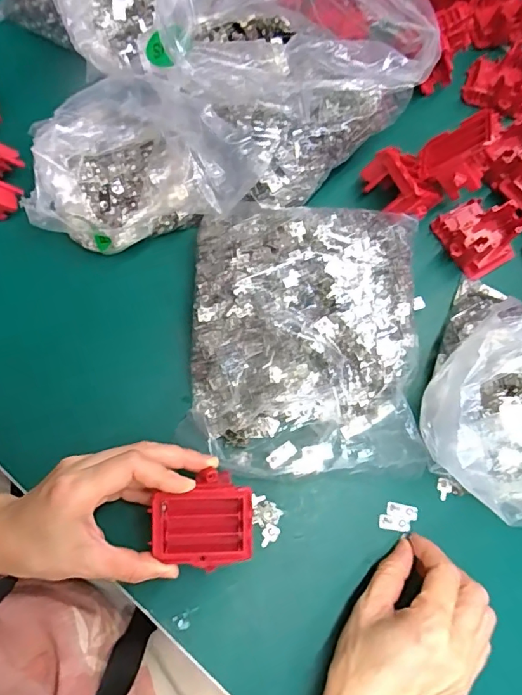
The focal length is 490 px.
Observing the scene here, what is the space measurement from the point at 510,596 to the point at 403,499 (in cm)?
14.6

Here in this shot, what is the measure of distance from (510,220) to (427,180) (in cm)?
7.9

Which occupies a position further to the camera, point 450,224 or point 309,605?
point 450,224

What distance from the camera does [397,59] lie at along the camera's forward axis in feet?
1.117

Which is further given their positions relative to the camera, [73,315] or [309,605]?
[73,315]

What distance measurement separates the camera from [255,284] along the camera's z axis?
372 mm

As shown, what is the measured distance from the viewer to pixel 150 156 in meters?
0.413

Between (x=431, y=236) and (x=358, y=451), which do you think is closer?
(x=358, y=451)

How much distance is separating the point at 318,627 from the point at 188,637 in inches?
3.68

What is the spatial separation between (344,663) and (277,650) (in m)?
0.063

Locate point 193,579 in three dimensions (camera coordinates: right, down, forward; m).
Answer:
(-0.049, 0.169, 0.356)

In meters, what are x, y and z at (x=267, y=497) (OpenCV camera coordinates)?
(0.005, 0.114, 0.371)

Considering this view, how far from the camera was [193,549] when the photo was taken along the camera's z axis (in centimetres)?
32.7

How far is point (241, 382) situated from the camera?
0.378 meters

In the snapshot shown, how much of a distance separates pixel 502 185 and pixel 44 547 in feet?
1.503

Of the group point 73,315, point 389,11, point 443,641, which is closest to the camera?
point 443,641

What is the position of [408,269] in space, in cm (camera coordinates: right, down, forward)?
(11.8, -6.2, 39.2)

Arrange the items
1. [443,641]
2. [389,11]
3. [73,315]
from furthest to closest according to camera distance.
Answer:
[73,315]
[389,11]
[443,641]

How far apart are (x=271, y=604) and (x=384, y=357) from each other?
0.203 metres

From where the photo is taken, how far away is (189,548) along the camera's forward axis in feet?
1.075

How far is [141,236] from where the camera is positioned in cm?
40.6

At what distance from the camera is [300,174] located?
0.394m

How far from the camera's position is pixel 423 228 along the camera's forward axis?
43.7 centimetres
